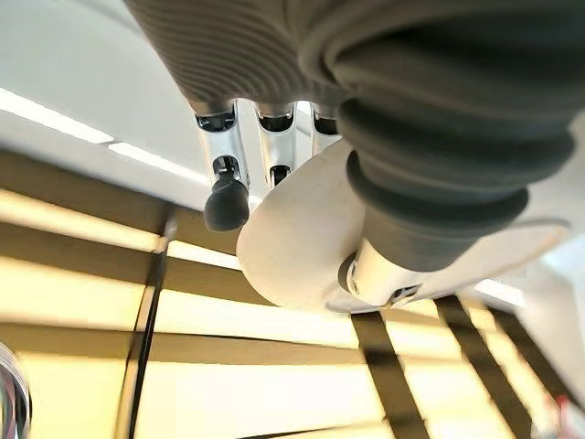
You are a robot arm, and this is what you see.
1. Which is the closer of the two, point x=467, y=240 or point x=379, y=272?
Point x=467, y=240
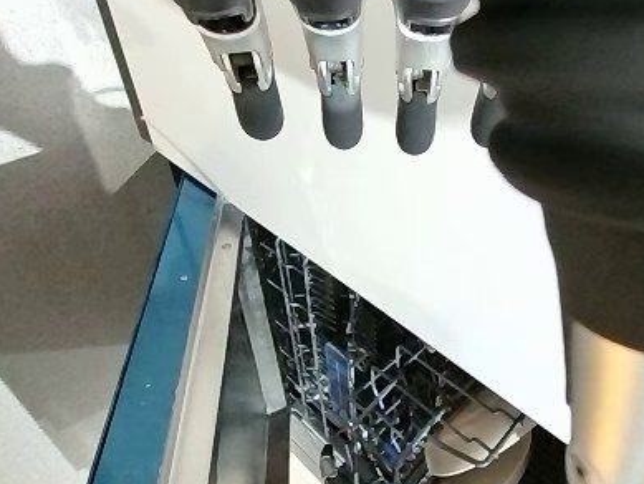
2. Which is the closer of the two, point x=456, y=42 or point x=182, y=425?
Point x=456, y=42
